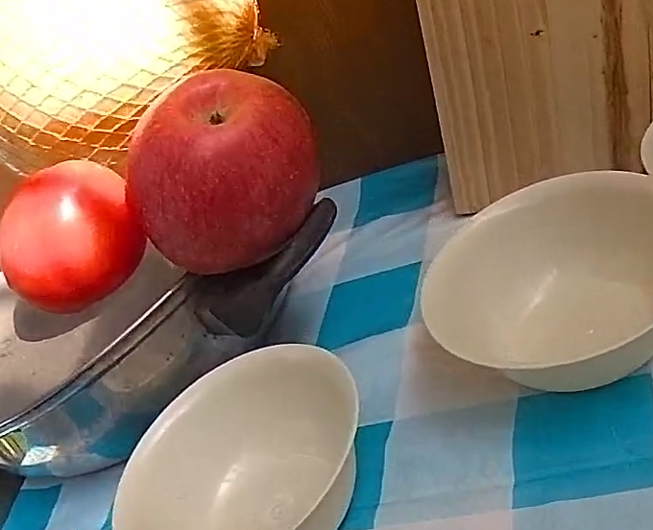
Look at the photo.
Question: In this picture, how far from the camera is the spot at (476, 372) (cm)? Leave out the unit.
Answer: 30.4

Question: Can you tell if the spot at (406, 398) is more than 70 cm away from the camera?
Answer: no

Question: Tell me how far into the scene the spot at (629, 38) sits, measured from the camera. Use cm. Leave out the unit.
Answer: 31.7

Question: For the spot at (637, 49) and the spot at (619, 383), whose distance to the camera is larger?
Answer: spot at (637, 49)

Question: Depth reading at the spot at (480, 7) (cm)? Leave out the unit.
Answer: 32.9

